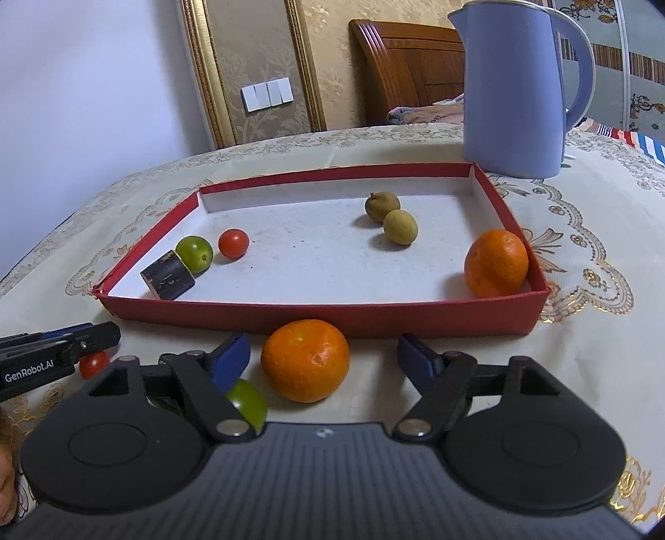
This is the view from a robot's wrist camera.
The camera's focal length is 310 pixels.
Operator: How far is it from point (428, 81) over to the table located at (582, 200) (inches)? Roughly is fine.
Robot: Approximately 47in
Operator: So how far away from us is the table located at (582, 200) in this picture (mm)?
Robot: Approximately 255mm
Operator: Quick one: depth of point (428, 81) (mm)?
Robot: Approximately 1167mm
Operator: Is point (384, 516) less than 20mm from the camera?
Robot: No
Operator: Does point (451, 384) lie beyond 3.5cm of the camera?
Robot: Yes
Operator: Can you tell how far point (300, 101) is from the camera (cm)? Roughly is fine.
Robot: Approximately 101cm
